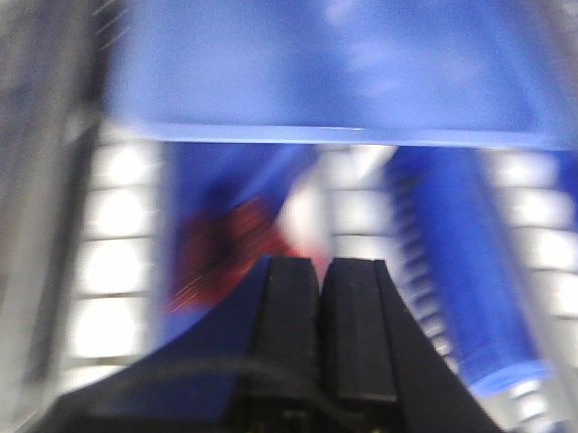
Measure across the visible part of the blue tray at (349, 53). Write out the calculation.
Real span: about 36.8 cm
Edge pixels: (117, 50), (548, 57)
Span in the image = sqrt((548 - 117)^2 + (57 - 50)^2) = 431 px
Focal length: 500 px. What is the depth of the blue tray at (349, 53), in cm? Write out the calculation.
Distance from the camera = focal length * real span / span in the image = 500 * 36.8 / 431 = 42.7 cm
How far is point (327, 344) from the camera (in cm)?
8.7
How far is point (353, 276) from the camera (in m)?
0.11
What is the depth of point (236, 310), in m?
0.09
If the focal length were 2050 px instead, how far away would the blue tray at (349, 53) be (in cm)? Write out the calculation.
Distance from the camera = focal length * real span / span in the image = 2050 * 36.8 / 431 = 175.0 cm
